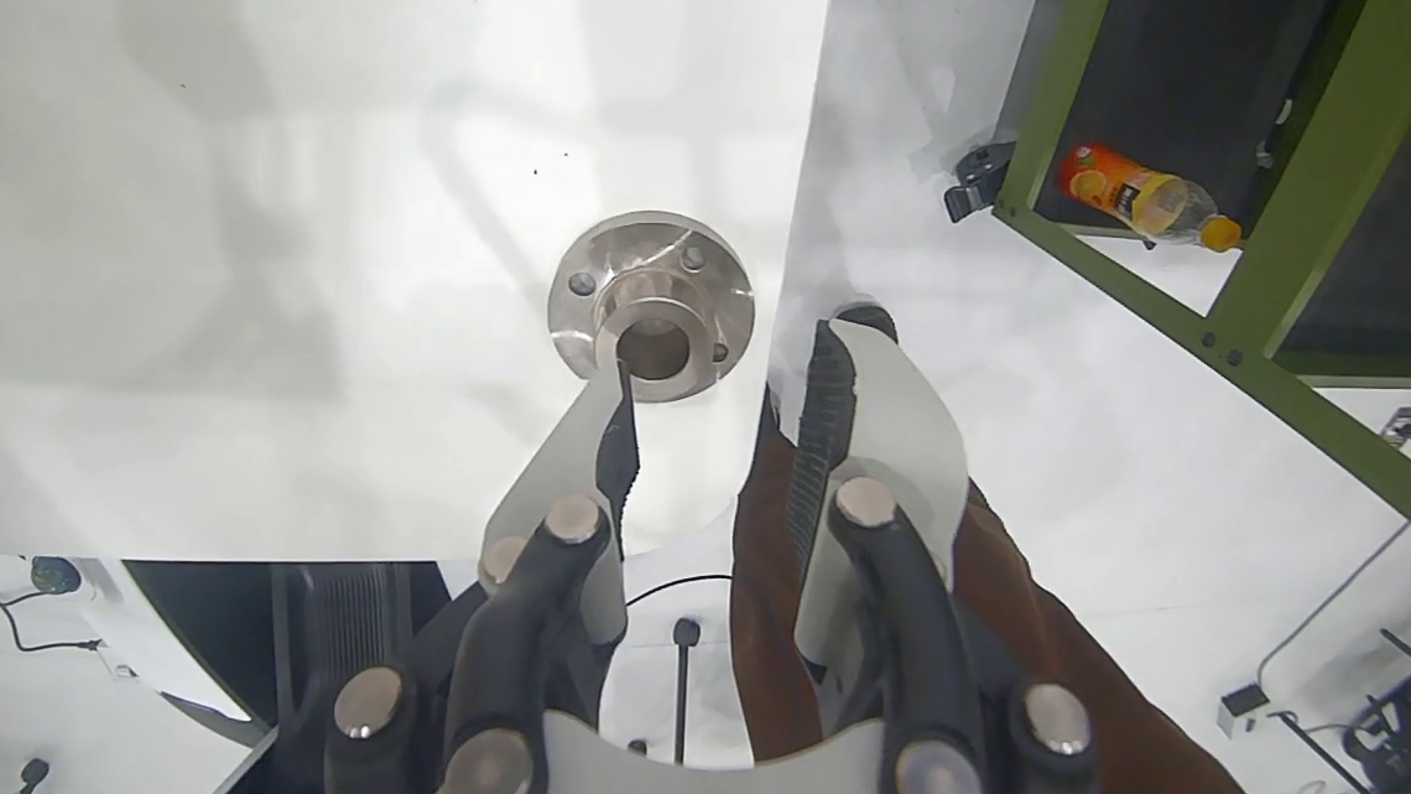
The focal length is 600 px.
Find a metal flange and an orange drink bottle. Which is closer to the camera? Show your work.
Metal flange: pixel (651, 312), depth ~ 14.4 cm
Orange drink bottle: pixel (1141, 198), depth ~ 57.4 cm
Depths: 14.4 < 57.4
Answer: metal flange
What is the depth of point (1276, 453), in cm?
119.4
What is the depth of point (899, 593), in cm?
7.3
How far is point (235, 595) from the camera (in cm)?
64.6
